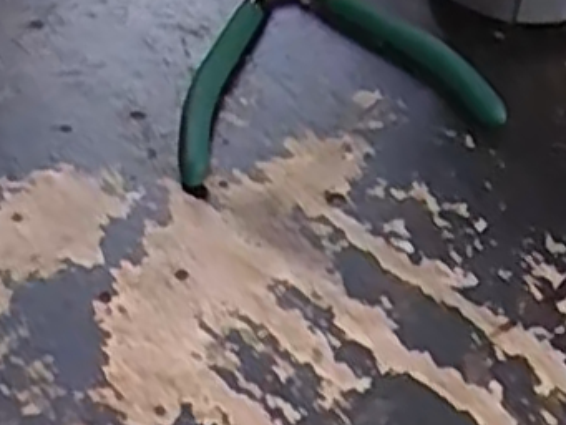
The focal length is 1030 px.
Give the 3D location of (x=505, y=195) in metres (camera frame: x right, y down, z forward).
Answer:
(0.086, -0.007, 0.396)

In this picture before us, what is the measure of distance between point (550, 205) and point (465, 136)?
0.05 metres

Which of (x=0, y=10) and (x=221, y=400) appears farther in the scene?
(x=0, y=10)

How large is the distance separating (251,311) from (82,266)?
0.06m

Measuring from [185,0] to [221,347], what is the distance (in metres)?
0.18

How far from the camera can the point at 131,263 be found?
37.7 cm

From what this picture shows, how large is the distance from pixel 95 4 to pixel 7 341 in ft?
0.57

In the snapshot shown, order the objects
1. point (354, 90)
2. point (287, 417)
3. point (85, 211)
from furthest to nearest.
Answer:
point (354, 90) → point (85, 211) → point (287, 417)

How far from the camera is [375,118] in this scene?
42.1 cm

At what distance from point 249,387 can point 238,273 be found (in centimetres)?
4.8

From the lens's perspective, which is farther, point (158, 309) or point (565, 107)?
point (565, 107)

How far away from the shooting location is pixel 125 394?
13.53 inches

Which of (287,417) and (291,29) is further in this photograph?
(291,29)

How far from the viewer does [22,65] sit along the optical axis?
0.44m

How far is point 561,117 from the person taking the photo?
0.42 meters

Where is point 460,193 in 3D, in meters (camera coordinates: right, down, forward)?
(0.069, -0.007, 0.397)

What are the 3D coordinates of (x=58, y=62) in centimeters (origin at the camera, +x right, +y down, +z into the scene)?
(-9.5, -6.4, 44.1)

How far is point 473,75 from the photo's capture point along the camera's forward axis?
0.43 m

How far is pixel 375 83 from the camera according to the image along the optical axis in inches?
17.23

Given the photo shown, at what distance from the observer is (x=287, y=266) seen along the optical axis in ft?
1.23

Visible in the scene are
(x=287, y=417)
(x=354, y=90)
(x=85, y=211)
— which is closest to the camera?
(x=287, y=417)

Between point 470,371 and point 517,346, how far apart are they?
0.065 ft

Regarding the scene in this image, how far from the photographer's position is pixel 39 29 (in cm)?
45.2
